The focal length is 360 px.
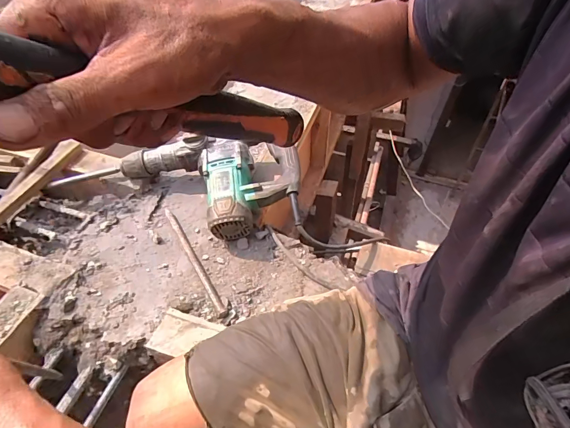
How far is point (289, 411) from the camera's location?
1.332 feet

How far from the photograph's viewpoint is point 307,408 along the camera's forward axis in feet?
1.322

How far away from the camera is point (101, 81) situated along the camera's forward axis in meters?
0.154

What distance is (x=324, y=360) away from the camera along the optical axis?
416 millimetres

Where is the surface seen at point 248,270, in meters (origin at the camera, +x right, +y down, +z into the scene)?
(-0.065, 0.102, 0.640)

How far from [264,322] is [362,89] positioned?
0.998ft

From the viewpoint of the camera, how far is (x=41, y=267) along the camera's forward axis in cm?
62.9

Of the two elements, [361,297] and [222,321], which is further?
[222,321]

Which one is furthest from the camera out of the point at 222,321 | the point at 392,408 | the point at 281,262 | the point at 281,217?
the point at 281,217

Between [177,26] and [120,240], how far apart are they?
1.956ft

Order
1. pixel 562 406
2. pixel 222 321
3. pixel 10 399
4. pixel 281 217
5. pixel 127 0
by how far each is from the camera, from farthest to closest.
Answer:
pixel 281 217 → pixel 222 321 → pixel 10 399 → pixel 562 406 → pixel 127 0

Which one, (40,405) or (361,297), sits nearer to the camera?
(40,405)

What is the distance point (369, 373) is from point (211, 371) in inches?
7.37

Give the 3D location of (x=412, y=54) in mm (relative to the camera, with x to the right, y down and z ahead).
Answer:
(121, -152, 338)

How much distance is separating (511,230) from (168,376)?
1.339 feet

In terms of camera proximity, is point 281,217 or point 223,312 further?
point 281,217

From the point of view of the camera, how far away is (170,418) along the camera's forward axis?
1.344ft

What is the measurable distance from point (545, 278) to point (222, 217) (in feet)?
1.578

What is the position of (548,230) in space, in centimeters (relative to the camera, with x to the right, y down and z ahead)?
(16.2, 1.0, 21.9)

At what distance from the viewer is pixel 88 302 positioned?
1.961 feet

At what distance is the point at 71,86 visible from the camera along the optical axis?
0.497 ft

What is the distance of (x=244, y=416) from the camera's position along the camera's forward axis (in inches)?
16.19

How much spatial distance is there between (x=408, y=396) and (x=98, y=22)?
0.419 m
